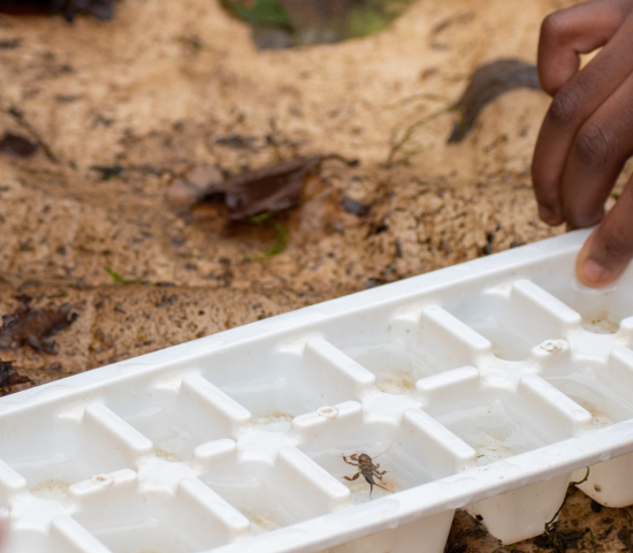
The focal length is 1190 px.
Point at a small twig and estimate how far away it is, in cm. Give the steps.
Position in the image: (412, 133)
Edges: (386, 161), (454, 106)
Apparent size = √((454 − 386)² + (161 − 106)²) = 87 px
Actual size ≈ 3.3 cm
Distance from the camera = focal length × actual size ÷ apparent size = 1190 × 3.3 ÷ 87 = 45.1 cm
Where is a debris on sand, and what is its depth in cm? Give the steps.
Position in the image: (248, 187)
Edges: (167, 198), (356, 164)
Apparent size = √((356 − 167)² + (198 − 164)²) = 192 px
Actual size ≈ 6.5 cm
Distance from the camera = focal length × actual size ÷ apparent size = 1190 × 6.5 ÷ 192 = 40.3 cm
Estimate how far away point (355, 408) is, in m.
0.278
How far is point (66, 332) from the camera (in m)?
0.326
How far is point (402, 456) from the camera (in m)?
0.277
